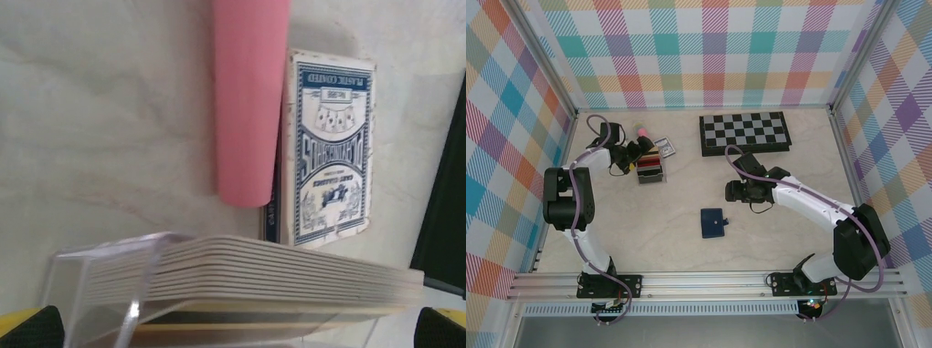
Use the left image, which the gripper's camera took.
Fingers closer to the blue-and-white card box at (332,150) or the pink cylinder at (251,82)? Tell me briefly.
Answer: The pink cylinder.
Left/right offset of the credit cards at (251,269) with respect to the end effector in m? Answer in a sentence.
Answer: My estimate is 0.002 m to the right.
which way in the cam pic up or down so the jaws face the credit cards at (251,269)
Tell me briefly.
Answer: Up, in its own frame.
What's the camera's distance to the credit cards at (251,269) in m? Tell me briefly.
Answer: Approximately 0.070 m.
